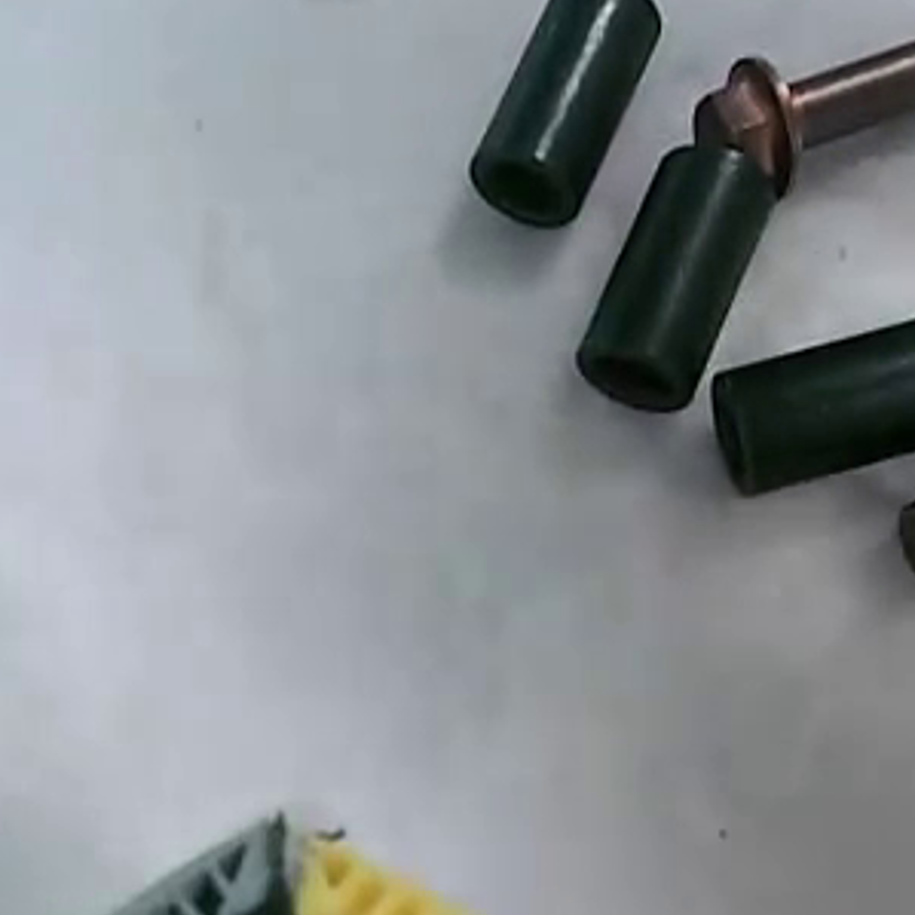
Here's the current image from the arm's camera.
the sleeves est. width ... 0.6 inches
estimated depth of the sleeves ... 7.0 inches
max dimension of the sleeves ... 1.4 inches
